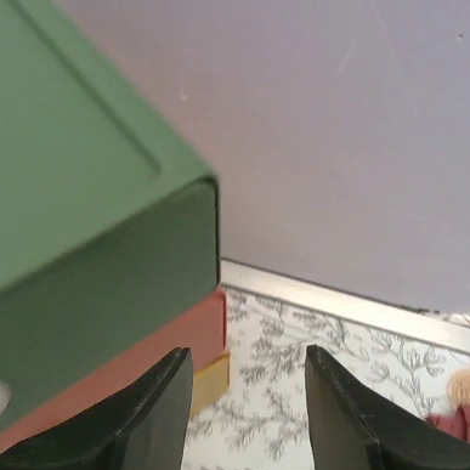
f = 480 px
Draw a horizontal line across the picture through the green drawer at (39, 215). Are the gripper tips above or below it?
Below.

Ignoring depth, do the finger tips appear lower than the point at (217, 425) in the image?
No.

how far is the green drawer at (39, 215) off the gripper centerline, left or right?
Left: 5.6 centimetres.

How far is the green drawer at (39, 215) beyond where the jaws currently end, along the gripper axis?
1.8 centimetres.

